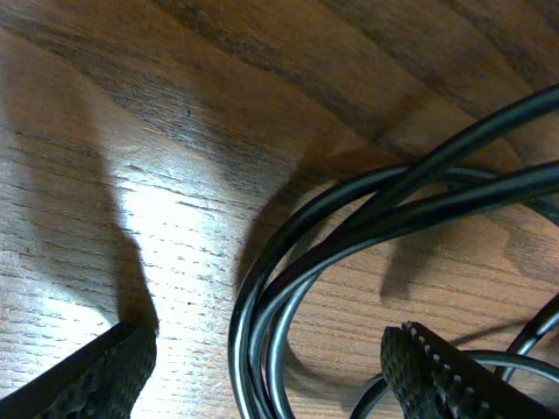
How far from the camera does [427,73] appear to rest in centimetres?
7.4

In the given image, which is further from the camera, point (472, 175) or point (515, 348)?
point (515, 348)

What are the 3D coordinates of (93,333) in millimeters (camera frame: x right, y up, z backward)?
(-46, -31, -92)

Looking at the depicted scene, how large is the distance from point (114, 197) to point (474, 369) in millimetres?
76

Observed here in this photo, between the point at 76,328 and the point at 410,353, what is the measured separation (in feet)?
0.26

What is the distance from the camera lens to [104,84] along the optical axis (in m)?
0.06

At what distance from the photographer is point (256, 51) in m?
0.07

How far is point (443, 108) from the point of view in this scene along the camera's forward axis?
3.11 inches

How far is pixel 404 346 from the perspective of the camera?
93mm

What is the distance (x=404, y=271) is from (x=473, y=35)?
0.06 meters

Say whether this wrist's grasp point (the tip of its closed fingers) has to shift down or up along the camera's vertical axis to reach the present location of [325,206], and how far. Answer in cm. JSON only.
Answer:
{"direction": "up", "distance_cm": 3.4}

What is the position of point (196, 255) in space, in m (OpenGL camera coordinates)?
(-0.019, -0.010, -0.086)

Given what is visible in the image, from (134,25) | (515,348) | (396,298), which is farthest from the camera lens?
(515,348)

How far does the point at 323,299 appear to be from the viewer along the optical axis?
102 millimetres

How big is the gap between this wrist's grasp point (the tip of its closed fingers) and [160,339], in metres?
0.03

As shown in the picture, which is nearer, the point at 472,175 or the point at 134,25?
the point at 134,25

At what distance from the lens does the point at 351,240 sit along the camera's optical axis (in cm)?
7.9

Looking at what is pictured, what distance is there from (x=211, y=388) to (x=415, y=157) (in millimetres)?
88

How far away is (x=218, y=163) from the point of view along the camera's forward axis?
0.247 ft

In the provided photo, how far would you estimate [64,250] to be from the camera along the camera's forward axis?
0.257 ft

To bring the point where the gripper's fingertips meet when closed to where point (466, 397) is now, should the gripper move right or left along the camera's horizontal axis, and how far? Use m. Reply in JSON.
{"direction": "right", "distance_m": 0.036}

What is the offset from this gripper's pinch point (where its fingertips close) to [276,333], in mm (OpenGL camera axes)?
(3, 2, 0)

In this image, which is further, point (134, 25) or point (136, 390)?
point (136, 390)

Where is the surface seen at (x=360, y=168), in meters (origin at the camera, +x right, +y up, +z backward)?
(0.017, 0.009, -0.083)

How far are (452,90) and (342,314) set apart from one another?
0.06m

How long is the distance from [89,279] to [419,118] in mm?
80

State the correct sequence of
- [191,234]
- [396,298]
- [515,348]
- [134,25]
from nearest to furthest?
[134,25], [191,234], [396,298], [515,348]
